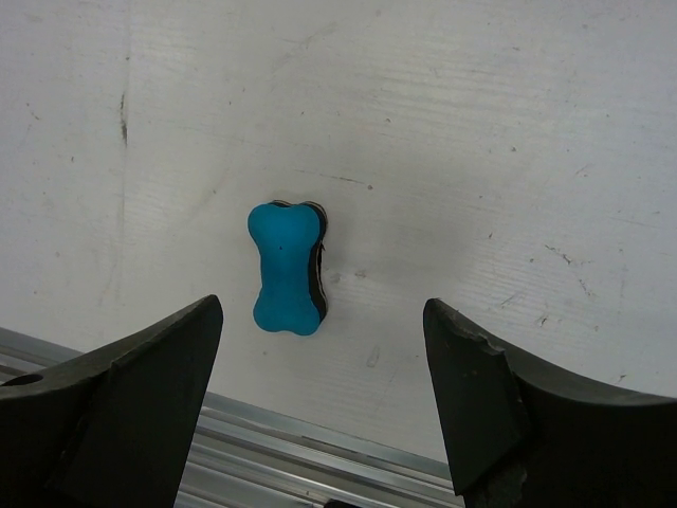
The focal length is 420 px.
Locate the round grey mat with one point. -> not in this picture
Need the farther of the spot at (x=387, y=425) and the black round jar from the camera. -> black round jar not found
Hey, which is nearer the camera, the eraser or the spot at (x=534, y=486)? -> spot at (x=534, y=486)
